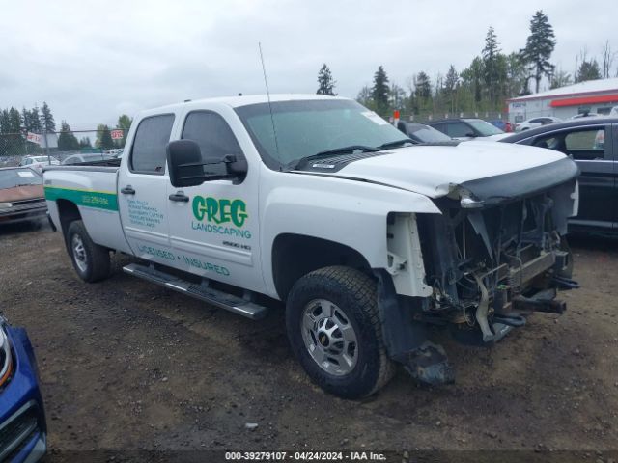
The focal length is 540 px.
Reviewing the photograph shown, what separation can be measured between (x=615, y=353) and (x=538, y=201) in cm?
130

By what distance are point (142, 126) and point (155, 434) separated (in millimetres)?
3063

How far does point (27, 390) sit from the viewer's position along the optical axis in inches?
105

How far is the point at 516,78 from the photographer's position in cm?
6556

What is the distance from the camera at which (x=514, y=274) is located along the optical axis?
11.1 ft

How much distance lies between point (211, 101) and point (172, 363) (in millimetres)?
2152

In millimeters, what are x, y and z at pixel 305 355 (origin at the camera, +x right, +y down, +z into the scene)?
(-23, 852, 3689)

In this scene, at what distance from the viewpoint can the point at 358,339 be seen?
3270 mm

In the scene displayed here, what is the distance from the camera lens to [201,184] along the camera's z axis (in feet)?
13.2

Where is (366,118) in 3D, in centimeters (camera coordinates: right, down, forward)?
(51, -100, 475)

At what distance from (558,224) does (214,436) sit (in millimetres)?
2848

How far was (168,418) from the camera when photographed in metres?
3.52

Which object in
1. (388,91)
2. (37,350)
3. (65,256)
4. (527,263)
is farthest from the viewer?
(388,91)

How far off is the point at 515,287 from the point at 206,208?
2350 mm

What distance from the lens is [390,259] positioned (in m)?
3.04

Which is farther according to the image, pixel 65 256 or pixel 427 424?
pixel 65 256

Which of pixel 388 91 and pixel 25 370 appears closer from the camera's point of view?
pixel 25 370

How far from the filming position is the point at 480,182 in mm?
2977

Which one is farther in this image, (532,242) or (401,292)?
(532,242)

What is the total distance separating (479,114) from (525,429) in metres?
43.5

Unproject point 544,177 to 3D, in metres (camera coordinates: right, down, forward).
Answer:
(1.47, -0.33, 3.36)

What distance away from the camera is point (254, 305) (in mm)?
4180

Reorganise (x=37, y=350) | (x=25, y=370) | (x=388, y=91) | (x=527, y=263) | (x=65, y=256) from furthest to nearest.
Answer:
(x=388, y=91), (x=65, y=256), (x=37, y=350), (x=527, y=263), (x=25, y=370)
